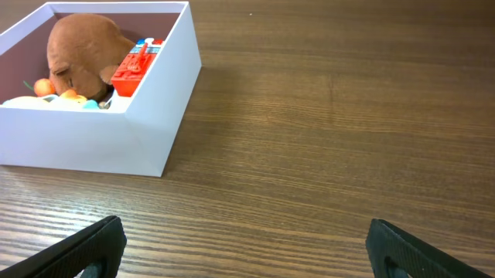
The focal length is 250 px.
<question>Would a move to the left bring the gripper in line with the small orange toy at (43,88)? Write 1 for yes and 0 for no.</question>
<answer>1</answer>
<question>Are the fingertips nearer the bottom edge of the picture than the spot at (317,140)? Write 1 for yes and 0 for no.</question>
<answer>1</answer>
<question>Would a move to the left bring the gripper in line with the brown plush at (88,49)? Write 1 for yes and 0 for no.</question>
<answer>1</answer>
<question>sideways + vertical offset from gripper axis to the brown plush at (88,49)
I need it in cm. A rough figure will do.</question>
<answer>left: 17 cm, then up: 5 cm</answer>
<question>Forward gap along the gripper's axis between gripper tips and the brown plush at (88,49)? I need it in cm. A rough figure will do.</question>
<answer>21 cm</answer>
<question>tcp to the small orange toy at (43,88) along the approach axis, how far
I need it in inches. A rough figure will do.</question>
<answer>8 in</answer>
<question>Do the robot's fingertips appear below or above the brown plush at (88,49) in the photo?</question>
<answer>below</answer>
